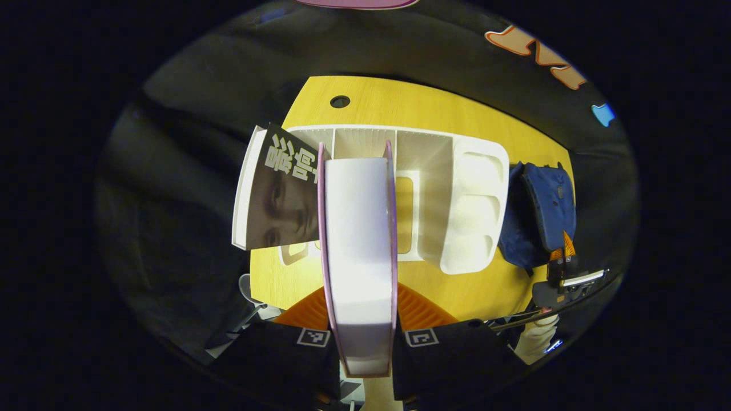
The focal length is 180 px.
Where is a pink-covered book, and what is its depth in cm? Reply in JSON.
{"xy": [358, 251], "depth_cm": 9.8}
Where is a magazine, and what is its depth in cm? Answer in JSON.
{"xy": [282, 194], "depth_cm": 21.2}
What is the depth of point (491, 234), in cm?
24.4
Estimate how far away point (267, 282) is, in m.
0.389
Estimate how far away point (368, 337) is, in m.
0.090
